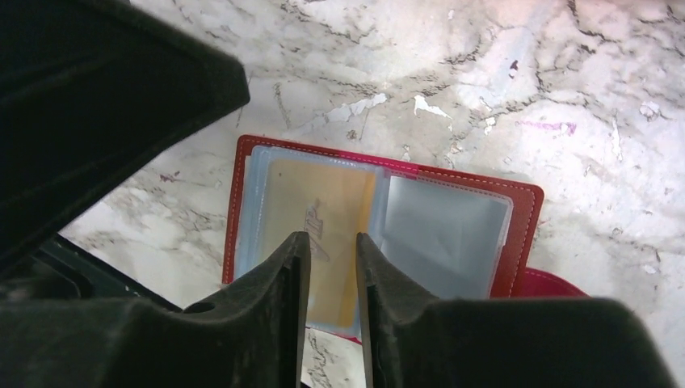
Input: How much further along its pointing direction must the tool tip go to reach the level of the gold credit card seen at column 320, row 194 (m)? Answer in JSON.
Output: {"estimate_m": 0.035}
